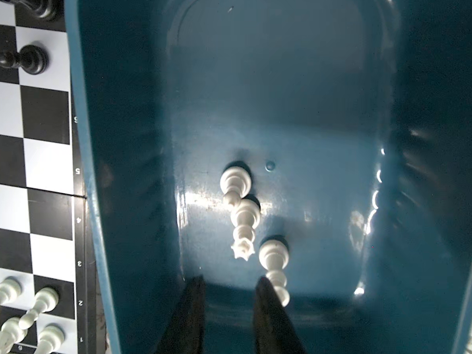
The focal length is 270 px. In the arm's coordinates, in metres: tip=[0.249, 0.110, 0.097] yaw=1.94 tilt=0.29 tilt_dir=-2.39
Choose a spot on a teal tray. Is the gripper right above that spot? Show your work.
Teal tray: at (440, 114)
Going straight down, the gripper lands at: (241, 200)
Gap right in the image ~ 0.093 m
Gap up in the image ~ 0.054 m
Image right, in the arm's axes = (cos(yaw), sin(yaw)) = (cos(1.94), sin(1.94)) = (-0.361, 0.933)
Image up, in the arm's axes = (-sin(yaw), cos(yaw)) = (-0.933, -0.361)
Move = gap right * image right + gap up * image up = 0.093 * (-0.361, 0.933) + 0.054 * (-0.933, -0.361) = (-0.084, 0.067) m
New position = tip + move = (0.249, 0.110) + (-0.084, 0.067) = (0.165, 0.177) m
Distance to move = sqrt((-0.084)**2 + 0.067**2) = 0.107 m
Lined up (within 0.02 m)? 0.107 >= 0.02, so no
